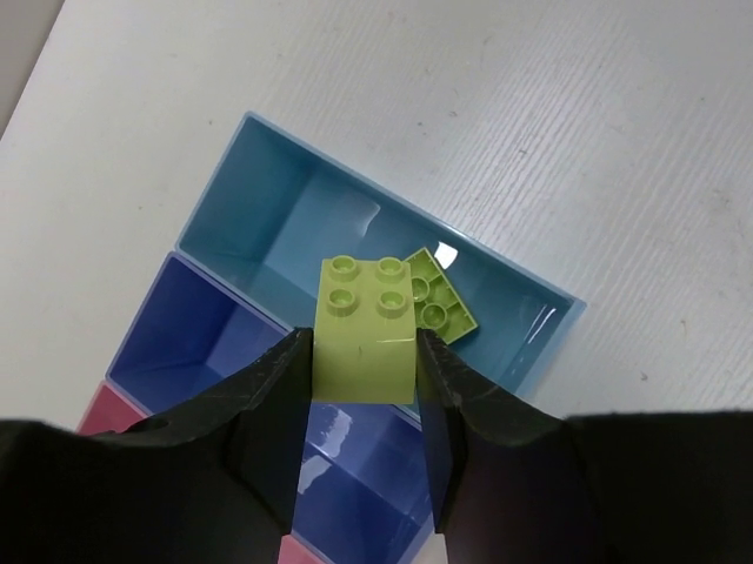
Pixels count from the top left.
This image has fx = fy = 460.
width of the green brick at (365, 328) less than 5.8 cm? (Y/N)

Y.

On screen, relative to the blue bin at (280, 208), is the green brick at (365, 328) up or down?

Down.

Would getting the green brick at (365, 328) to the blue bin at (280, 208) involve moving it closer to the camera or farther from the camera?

Farther.

